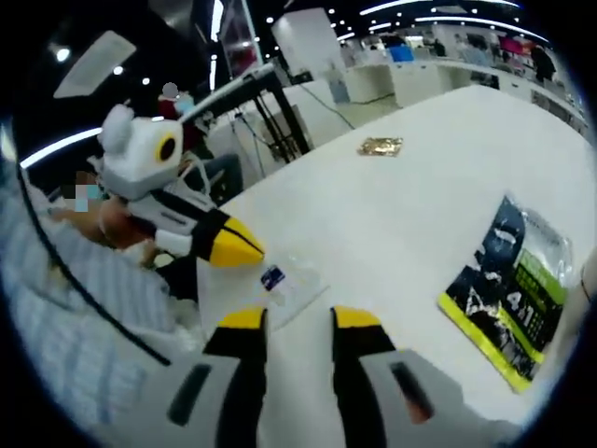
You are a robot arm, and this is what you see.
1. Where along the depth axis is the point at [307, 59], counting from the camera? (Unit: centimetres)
292.8 centimetres
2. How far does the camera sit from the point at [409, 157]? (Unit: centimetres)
22.9 centimetres
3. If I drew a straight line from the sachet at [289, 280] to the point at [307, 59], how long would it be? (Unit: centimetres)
434.5 centimetres
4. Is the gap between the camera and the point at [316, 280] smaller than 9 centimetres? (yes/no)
no
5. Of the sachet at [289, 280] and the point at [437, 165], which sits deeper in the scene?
the point at [437, 165]
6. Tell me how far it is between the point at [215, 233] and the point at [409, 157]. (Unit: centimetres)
25.6 centimetres
